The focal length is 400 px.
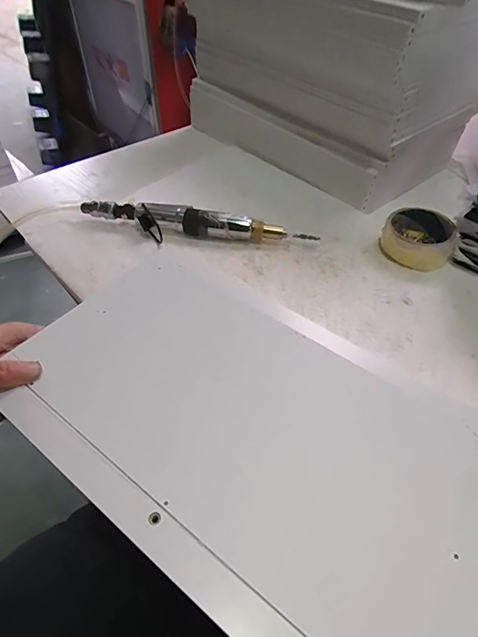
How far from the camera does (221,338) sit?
441 mm

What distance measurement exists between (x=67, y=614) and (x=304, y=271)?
16.81 inches

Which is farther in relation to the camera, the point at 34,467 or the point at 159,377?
the point at 34,467

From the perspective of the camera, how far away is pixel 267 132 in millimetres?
827

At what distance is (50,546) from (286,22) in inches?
39.20

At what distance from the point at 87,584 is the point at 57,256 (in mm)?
367

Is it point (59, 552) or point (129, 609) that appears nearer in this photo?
point (129, 609)

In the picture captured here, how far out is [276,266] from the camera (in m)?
0.506

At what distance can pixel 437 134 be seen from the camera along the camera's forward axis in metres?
0.626

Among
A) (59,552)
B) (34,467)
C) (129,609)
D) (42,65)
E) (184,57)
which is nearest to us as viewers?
(129,609)

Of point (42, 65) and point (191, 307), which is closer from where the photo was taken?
point (191, 307)

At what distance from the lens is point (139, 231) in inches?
21.59

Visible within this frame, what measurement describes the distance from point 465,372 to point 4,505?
1237mm

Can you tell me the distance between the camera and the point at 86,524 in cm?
42.7

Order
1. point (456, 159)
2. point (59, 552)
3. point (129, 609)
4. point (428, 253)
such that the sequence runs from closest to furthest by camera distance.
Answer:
point (129, 609) → point (59, 552) → point (428, 253) → point (456, 159)

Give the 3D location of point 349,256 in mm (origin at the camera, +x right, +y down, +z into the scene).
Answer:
(144, -80, 526)

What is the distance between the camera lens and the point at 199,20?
27.65 inches

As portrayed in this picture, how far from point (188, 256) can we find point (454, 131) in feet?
1.642

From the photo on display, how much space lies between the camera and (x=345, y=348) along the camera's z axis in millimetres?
416

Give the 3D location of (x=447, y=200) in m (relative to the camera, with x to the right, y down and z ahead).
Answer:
(0.361, -0.205, 0.700)

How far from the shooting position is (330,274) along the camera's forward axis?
1.645 feet

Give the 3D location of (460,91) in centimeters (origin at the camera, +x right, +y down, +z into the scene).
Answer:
(32.1, -32.9, 58.5)
